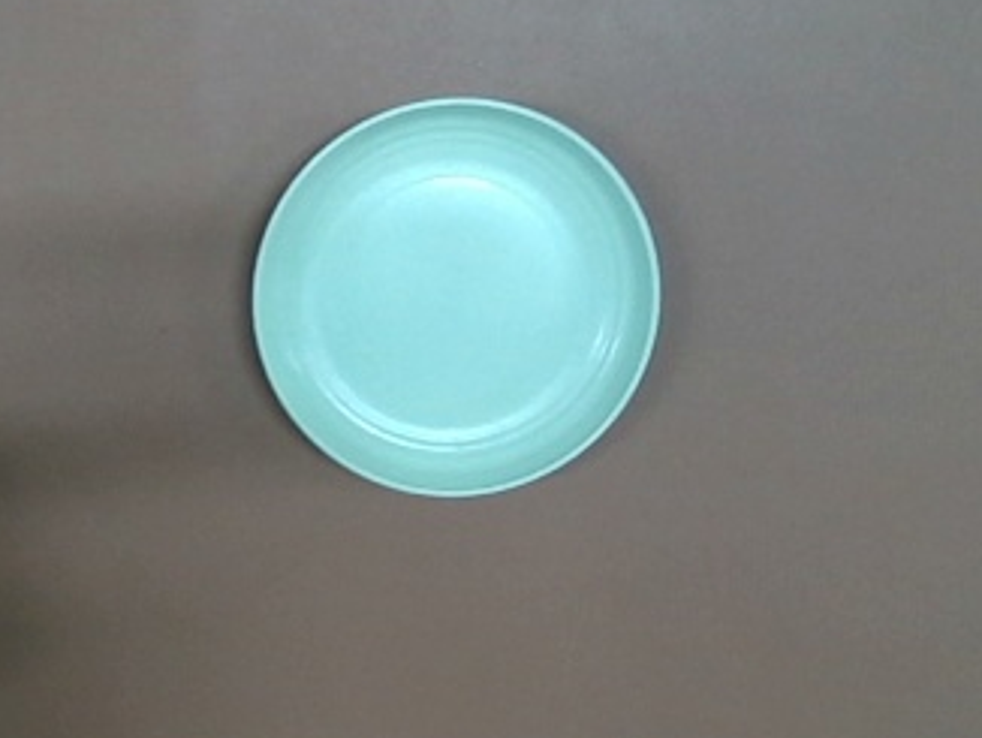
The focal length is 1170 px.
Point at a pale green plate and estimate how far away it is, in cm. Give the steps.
Location: (462, 299)
Edges: (251, 296), (661, 296)
Apparent size = 661 - 251 = 410 px
Physical size ≈ 20.1 cm
Distance from the camera = focal length * physical size / apparent size = 1170 * 20.1 / 410 = 57.4 cm
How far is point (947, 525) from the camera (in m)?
0.616
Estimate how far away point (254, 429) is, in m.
0.612
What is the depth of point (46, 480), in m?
0.621
